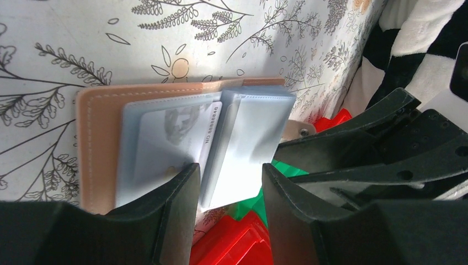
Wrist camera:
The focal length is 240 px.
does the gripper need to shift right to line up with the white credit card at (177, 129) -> no
